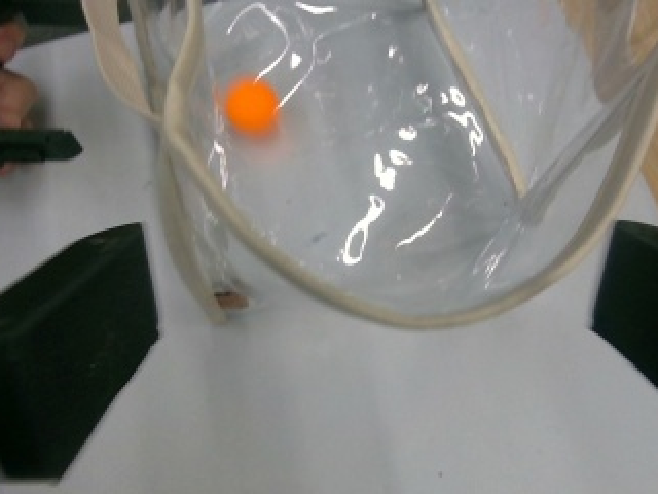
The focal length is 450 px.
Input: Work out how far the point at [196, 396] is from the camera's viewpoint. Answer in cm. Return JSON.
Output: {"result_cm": 31}
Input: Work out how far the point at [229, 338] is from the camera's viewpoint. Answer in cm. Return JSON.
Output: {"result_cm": 32}
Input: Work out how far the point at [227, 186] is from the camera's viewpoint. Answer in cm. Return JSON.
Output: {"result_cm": 35}
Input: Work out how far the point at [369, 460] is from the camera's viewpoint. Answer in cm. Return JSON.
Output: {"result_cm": 29}
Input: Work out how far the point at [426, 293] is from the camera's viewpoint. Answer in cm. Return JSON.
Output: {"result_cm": 32}
